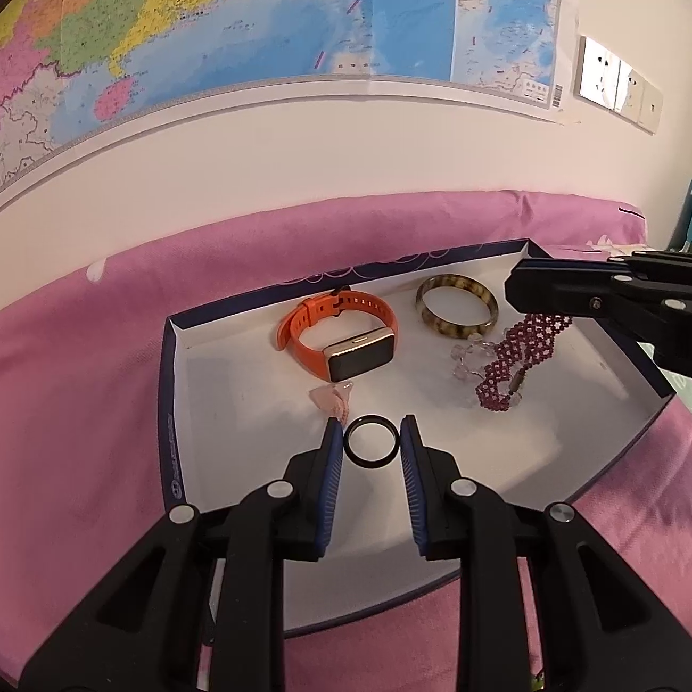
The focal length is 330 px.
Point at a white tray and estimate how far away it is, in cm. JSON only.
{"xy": [243, 409], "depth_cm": 17.3}
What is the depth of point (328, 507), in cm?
7.9
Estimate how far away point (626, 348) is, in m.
0.190
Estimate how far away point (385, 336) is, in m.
0.183
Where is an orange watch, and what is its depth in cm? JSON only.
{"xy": [353, 356], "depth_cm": 18.0}
